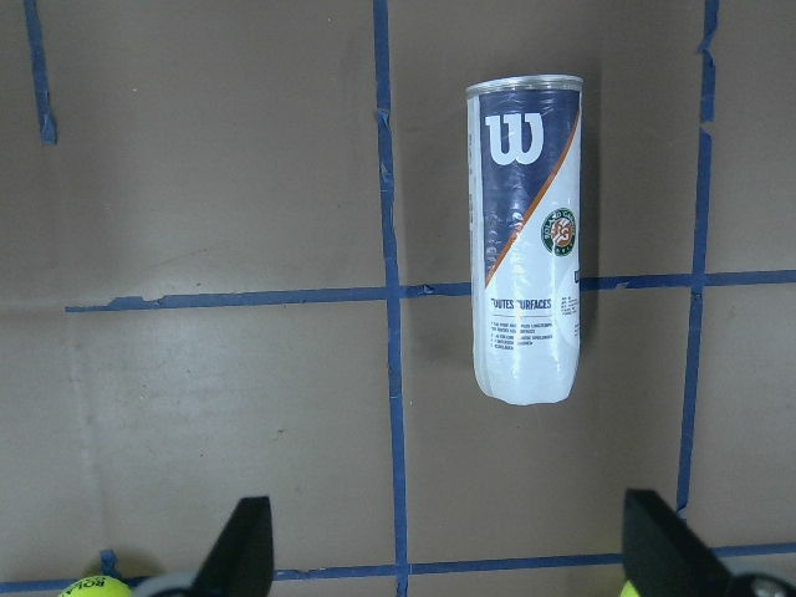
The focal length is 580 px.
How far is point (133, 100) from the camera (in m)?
0.41
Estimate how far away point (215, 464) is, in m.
0.47
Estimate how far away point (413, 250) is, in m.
0.44
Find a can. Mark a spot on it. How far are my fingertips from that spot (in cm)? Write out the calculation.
Where the fingertips would meet: pixel (443, 506), depth ≈ 16.0 cm
Can: pixel (524, 118), depth ≈ 35.2 cm
Forward = object depth − fingertip depth = 35.2 − 16.0 = 19.2 cm
Right of the fingertips ≈ 6.3 cm
Down from the fingertips ≈ -16.7 cm
Total distance = √(forward² + right² + down²) = √(19.2² + 6.3² + (-16.7)²) = 26.2 cm
